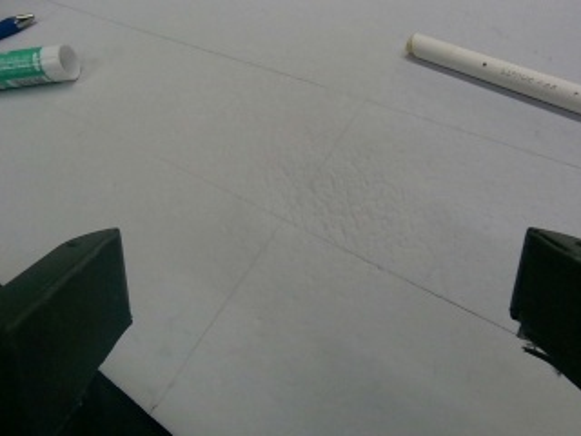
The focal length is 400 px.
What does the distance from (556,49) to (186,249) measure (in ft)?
0.80

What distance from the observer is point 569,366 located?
0.08 meters

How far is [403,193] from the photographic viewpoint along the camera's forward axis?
0.20 meters

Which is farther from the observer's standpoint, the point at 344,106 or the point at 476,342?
the point at 344,106

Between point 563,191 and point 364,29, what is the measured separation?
0.532 ft

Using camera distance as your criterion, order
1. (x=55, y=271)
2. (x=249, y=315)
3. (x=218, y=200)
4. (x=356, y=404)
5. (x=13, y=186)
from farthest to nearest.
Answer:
(x=13, y=186) > (x=218, y=200) > (x=249, y=315) > (x=356, y=404) > (x=55, y=271)

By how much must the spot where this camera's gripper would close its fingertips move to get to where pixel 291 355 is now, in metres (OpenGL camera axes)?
(-0.006, -0.054, -0.062)

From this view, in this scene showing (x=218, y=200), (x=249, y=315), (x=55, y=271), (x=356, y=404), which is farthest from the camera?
(x=218, y=200)

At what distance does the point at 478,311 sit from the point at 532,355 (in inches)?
0.99

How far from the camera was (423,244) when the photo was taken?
19.0 centimetres

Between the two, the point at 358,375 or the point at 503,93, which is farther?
the point at 503,93

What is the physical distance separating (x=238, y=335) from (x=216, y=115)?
0.14 meters

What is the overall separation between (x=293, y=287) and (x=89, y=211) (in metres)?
0.13

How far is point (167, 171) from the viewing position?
23.7 centimetres

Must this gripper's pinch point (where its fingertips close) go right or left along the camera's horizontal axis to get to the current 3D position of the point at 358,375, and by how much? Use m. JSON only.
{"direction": "right", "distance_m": 0.022}

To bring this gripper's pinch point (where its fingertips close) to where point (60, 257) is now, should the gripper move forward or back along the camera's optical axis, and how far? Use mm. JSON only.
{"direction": "back", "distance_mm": 36}

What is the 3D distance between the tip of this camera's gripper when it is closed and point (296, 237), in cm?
9.0

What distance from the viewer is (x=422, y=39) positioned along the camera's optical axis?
240mm

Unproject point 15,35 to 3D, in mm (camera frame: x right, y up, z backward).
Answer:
(-242, 161, -340)

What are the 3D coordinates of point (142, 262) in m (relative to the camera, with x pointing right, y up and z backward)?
(-0.079, -0.024, -0.209)

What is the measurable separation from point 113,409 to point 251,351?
2.61 inches

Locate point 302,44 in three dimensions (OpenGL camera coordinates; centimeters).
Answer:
(0.8, 12.0, -27.3)

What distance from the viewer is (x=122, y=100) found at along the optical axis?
0.900 feet

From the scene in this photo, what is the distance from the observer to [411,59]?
0.819 feet

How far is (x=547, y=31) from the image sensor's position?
0.797 feet

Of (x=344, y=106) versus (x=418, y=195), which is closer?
(x=418, y=195)

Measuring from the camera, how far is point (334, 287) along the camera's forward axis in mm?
187
